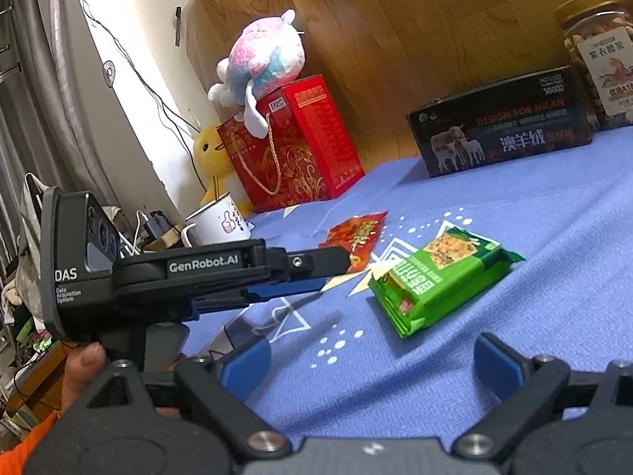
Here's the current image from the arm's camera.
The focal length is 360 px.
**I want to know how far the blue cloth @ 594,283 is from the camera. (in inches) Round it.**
approximately 6 in

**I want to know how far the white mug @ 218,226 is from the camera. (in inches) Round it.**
approximately 20 in

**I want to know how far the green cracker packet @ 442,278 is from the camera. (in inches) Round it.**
approximately 7 in

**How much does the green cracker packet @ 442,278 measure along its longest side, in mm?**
approximately 73 mm

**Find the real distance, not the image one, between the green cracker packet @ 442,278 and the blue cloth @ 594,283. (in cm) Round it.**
approximately 8 cm

